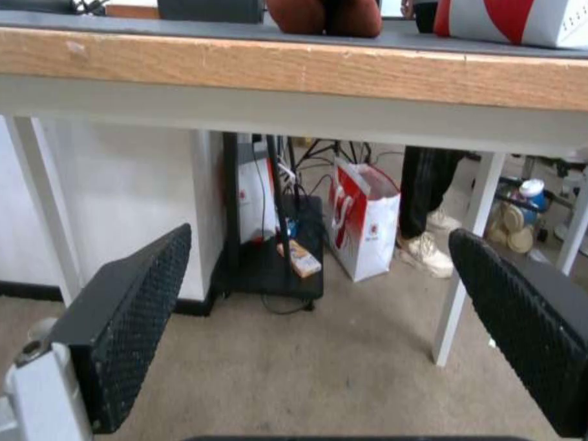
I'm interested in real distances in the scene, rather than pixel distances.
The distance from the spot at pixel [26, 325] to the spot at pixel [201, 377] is 659 mm.
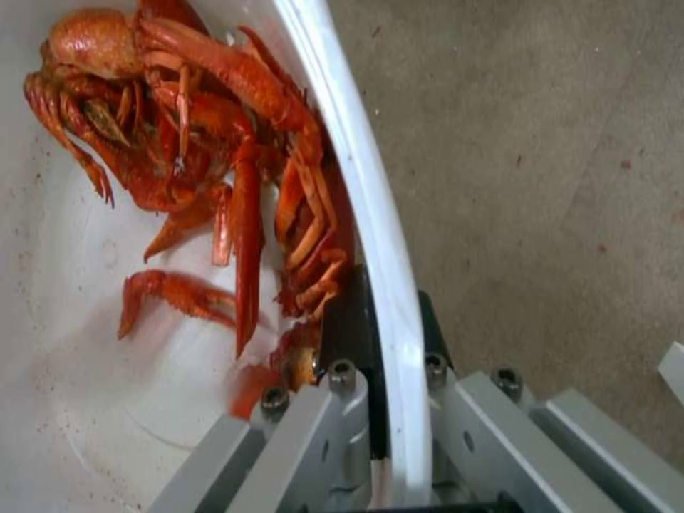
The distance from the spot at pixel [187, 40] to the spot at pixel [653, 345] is 807 mm.
